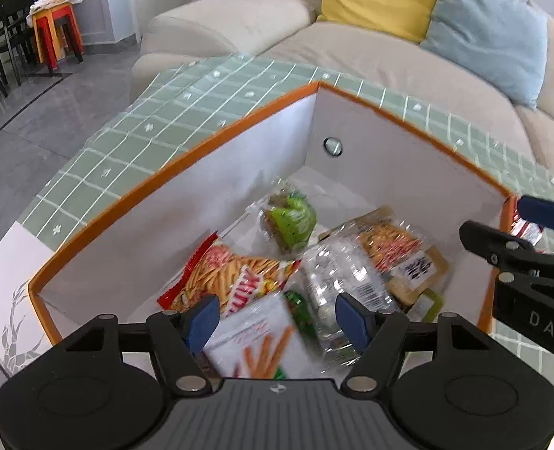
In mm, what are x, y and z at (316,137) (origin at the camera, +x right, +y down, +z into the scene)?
(43, -96, 306)

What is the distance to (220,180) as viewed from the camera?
0.224m

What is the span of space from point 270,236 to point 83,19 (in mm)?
2448

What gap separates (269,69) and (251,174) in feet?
1.240

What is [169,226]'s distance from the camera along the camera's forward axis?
201 mm

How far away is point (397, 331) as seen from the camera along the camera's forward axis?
0.083m

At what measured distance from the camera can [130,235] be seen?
171 millimetres

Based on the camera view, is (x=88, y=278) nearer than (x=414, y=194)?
Yes

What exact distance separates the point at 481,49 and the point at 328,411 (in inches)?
40.20

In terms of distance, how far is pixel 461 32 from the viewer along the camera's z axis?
0.619m

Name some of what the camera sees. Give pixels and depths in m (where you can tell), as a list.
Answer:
- green packet (291, 220): 0.239 m
- green checked tablecloth (147, 133): 0.371 m
- crinkled clear pack (337, 278)
- white box (214, 188): 0.223 m
- tan vacuum pack (396, 250): 0.244 m
- white stick-snack pack (252, 340): 0.177 m

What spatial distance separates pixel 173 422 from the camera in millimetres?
46

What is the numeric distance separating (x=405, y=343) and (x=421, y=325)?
0.012m

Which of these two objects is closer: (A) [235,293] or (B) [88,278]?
(B) [88,278]

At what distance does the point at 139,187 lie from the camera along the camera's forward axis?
158mm

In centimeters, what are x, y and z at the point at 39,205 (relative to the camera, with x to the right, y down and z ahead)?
(-31.2, -2.7, 28.7)

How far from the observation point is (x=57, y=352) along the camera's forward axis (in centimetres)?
6.0

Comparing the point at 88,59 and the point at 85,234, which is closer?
the point at 85,234
